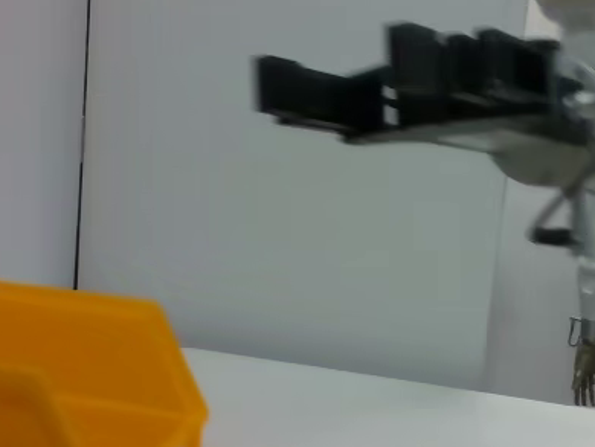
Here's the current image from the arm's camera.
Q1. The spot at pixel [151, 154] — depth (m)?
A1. around 0.857 m

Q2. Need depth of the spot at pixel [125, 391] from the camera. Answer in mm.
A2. around 513 mm

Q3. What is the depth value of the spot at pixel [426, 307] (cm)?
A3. around 82.0 cm

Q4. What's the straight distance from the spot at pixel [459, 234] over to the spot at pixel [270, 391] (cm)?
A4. around 21.4 cm

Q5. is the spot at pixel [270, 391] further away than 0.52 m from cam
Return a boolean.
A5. true

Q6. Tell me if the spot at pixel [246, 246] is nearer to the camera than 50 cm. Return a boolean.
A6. false

